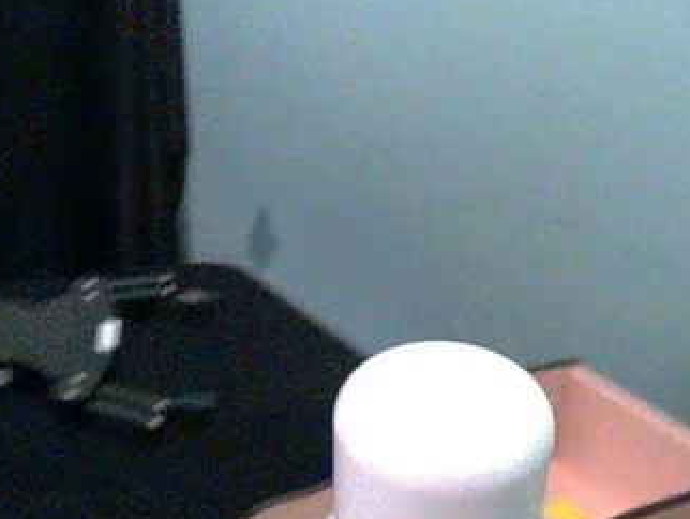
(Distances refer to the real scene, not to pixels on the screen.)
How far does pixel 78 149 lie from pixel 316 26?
0.384 m

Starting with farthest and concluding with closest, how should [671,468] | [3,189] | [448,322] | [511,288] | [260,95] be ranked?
[3,189], [260,95], [448,322], [511,288], [671,468]

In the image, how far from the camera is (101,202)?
3.425 ft

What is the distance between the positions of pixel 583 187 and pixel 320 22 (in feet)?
1.099

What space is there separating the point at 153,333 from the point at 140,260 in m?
0.313

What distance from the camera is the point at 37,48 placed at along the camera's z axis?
954mm

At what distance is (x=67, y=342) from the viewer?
43.0cm

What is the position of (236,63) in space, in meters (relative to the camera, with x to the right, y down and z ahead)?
(-0.113, -0.205, 0.910)

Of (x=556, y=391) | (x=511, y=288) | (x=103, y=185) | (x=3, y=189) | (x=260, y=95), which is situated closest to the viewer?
(x=556, y=391)

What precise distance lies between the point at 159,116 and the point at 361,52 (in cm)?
40.2

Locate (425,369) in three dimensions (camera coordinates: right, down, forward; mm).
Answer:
(13, 17, 130)

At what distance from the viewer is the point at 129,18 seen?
99.0cm

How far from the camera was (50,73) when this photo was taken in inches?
38.13

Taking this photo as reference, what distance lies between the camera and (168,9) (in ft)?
3.312

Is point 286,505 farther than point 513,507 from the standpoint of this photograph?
Yes

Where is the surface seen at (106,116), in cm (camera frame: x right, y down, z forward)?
(-27.8, -16.5, 101.5)

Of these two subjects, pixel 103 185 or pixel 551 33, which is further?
pixel 103 185

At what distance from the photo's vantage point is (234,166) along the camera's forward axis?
0.953 meters

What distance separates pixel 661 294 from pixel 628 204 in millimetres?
55

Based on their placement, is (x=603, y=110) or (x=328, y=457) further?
(x=328, y=457)

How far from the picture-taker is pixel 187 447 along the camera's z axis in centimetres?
59.0

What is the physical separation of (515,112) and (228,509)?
315 mm

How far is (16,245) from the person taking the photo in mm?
990
